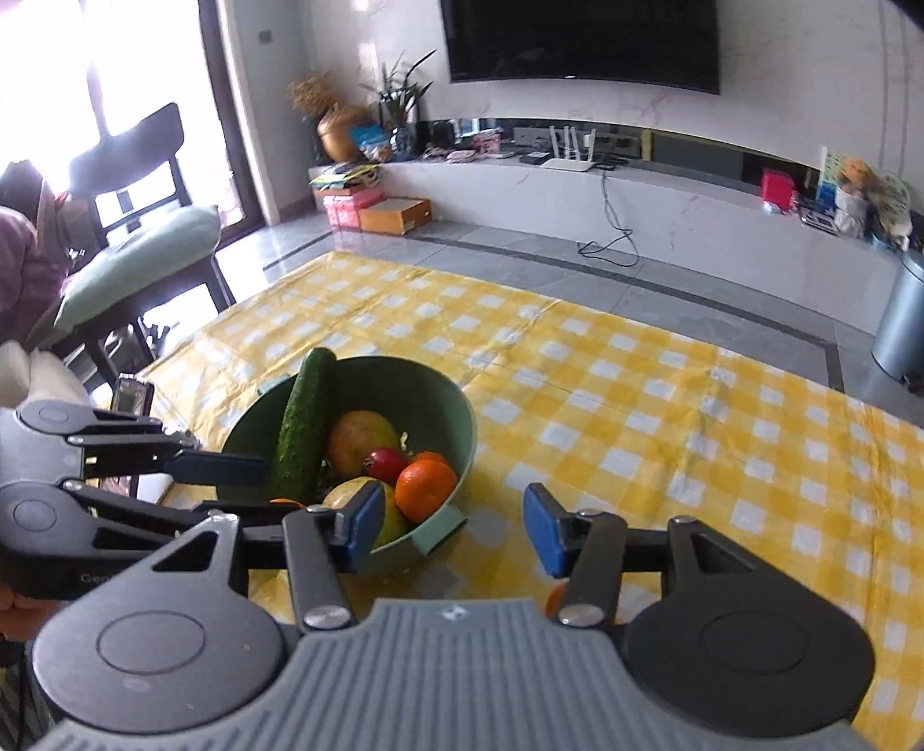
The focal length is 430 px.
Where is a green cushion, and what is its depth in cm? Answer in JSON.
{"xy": [152, 254], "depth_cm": 77.4}
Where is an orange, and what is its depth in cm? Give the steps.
Position in the image: (425, 483)
Opposite edges: (400, 509), (446, 464)
Span in the image = √((446 - 400)² + (509 - 464)²) = 64 px
Actual span ≈ 4.3 cm
Depth = focal length · actual span / span in the image = 430 · 4.3 / 64 = 28.9 cm
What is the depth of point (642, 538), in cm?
8.6
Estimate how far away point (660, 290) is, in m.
1.338
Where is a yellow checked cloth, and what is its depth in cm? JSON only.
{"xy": [646, 423], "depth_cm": 37.8}
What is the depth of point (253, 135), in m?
2.118
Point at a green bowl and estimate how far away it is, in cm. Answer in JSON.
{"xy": [415, 397], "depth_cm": 36.1}
